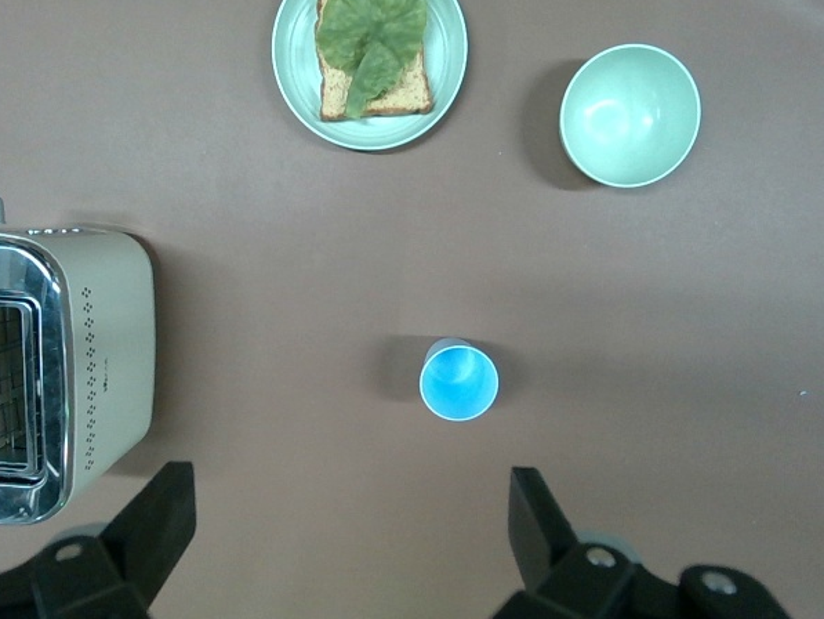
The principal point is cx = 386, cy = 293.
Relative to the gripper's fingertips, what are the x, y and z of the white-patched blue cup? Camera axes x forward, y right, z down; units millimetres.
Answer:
[429, 89, 31]
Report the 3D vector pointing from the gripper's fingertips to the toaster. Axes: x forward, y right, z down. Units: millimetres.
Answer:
[269, -266, -51]
